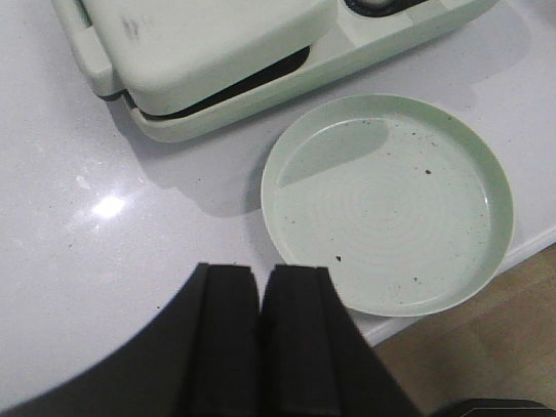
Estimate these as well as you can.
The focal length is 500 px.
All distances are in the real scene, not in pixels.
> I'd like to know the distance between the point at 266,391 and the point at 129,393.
23mm
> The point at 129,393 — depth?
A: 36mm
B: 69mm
B
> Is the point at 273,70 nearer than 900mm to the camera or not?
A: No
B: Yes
B
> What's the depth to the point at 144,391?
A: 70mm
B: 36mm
A
